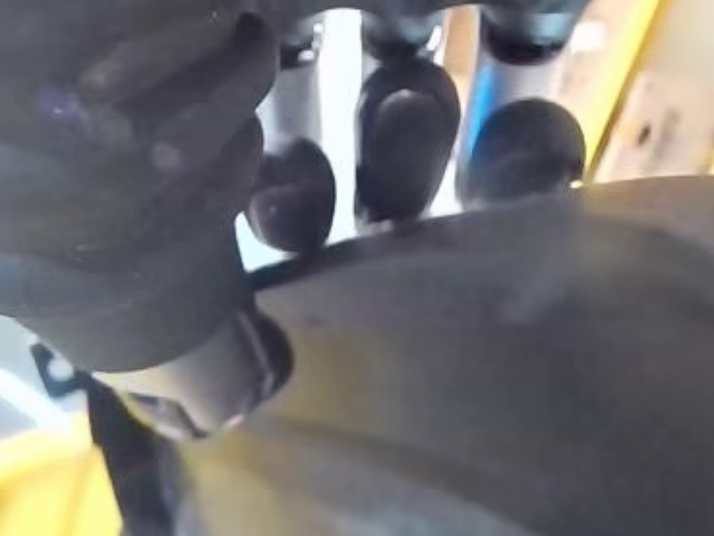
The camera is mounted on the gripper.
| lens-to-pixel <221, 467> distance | 12cm |
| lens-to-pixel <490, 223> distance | 11cm |
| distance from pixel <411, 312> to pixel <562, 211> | 3cm |
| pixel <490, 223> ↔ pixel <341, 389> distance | 4cm |
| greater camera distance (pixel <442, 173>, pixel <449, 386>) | Pixel <442, 173> |
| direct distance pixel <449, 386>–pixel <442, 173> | 5cm |
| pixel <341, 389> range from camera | 11cm |
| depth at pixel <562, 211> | 11cm |
